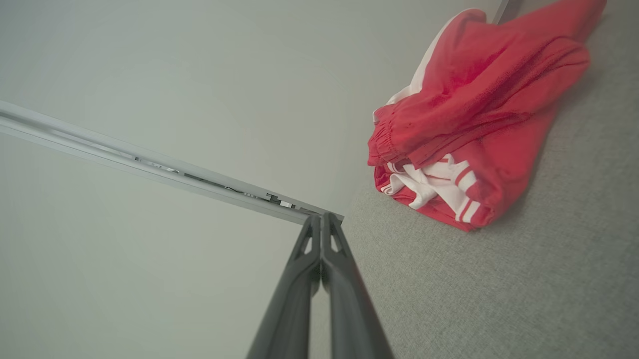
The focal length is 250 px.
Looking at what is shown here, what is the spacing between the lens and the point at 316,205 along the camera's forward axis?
0.766 m

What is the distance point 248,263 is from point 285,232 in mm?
156

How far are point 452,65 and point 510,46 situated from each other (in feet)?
0.216

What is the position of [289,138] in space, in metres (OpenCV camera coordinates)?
(-0.089, -0.174, 0.709)

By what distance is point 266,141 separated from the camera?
70.3 centimetres

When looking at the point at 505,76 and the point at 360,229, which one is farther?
the point at 360,229

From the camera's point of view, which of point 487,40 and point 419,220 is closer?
point 487,40

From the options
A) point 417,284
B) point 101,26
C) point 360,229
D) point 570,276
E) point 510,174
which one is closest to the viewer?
point 570,276

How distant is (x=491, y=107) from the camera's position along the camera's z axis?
20.4cm

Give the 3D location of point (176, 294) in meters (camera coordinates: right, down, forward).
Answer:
(-0.466, 0.311, 0.788)

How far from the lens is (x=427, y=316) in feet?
0.721

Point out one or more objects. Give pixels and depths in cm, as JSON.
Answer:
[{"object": "garment", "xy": [464, 124], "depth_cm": 21.8}]

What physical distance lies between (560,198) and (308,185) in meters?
0.619

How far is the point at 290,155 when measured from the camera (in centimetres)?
72.2

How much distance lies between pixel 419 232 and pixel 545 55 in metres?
0.184

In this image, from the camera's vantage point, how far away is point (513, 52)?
0.611 ft

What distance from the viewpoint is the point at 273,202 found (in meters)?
0.760

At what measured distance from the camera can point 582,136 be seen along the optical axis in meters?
0.167
